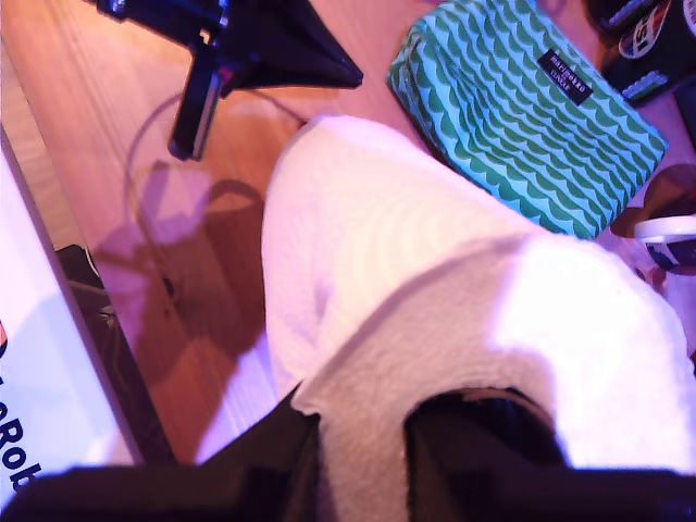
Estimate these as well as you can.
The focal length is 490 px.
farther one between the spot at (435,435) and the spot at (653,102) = The spot at (653,102)
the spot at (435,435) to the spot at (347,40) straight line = 40.4cm
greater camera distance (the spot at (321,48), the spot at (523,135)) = The spot at (523,135)
